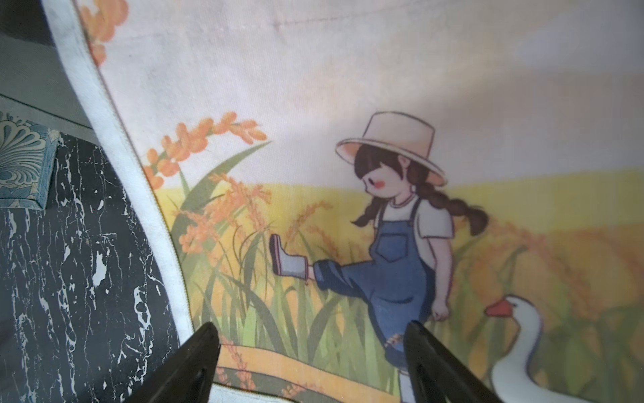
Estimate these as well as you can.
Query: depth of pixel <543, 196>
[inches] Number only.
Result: 3.4
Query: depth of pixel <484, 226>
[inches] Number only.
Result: 3.7
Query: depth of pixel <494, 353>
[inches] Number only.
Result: 3.8
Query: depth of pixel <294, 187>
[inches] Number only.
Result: 4.8
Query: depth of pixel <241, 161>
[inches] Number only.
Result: 4.9
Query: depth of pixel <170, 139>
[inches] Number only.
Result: 4.8
